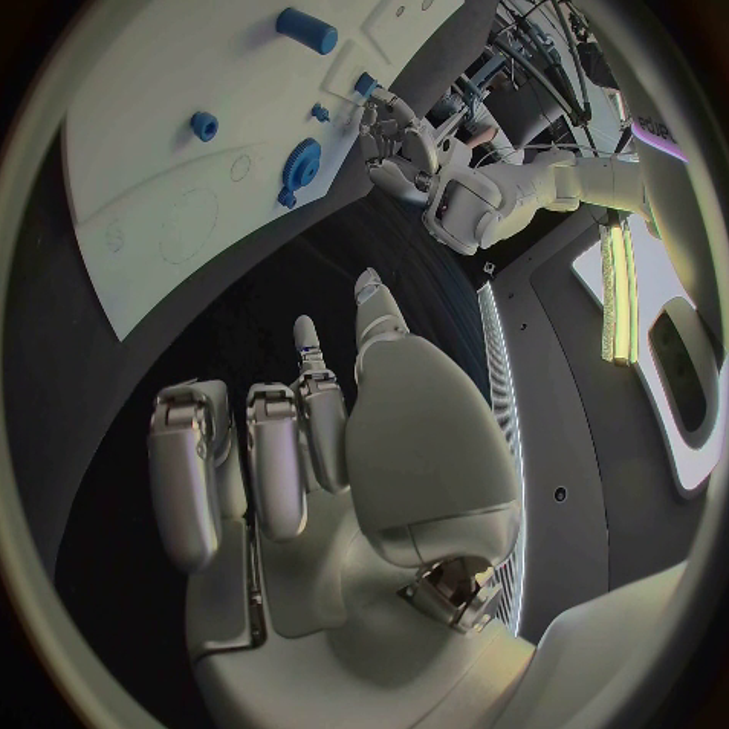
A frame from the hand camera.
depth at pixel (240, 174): 14.5 centimeters.
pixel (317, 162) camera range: 21.7 centimeters.
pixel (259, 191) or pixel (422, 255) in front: Pixel (259, 191).
